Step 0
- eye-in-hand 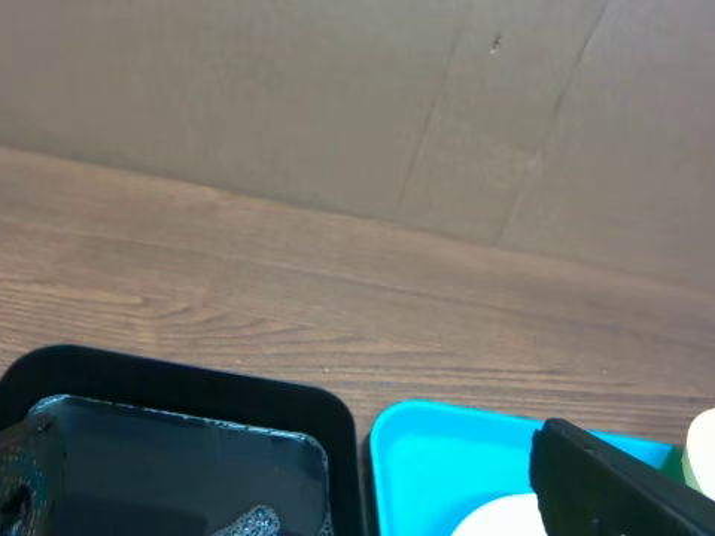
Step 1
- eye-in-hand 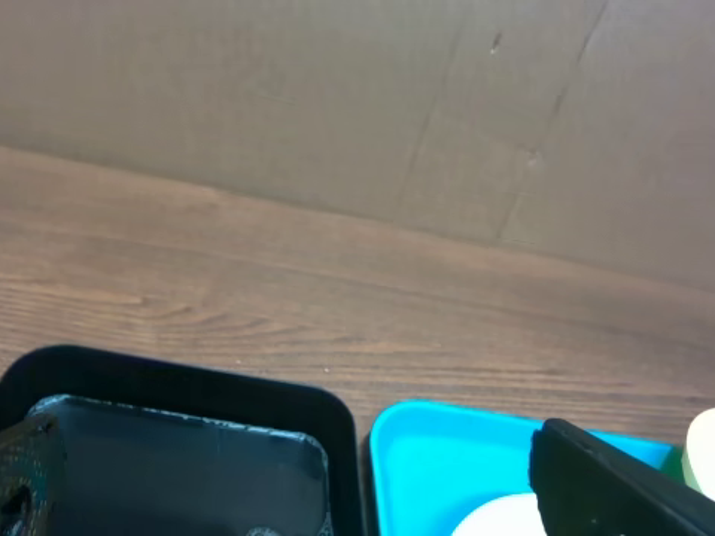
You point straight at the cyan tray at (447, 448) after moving 9.9 centimetres to the right and 17.7 centimetres down.
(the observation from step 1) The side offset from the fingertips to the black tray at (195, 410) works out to 6.1 centimetres to the left.
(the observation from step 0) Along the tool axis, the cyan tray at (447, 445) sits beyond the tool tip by 16.8 centimetres.
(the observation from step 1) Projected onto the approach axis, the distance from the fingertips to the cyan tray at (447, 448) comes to 16.5 centimetres.
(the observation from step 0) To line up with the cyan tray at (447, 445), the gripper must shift right.
